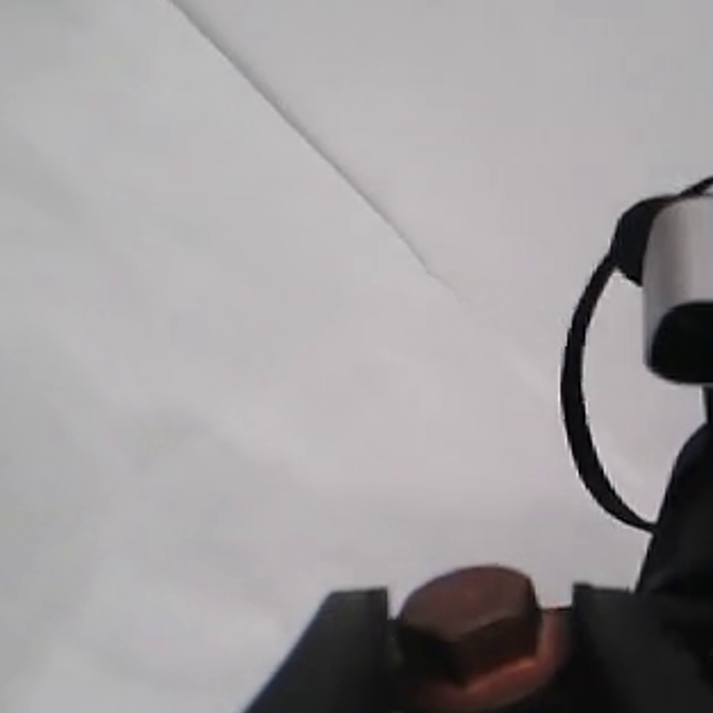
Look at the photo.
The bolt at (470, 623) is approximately 0.014 m in width.
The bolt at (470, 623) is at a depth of 0.107 m.
